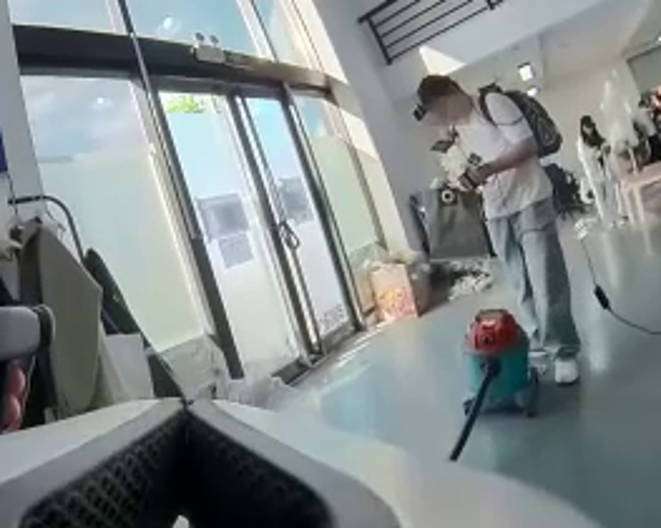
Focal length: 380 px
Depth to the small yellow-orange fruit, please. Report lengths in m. not in this picture
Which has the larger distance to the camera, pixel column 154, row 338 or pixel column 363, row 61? pixel column 363, row 61
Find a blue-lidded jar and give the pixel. not in frame
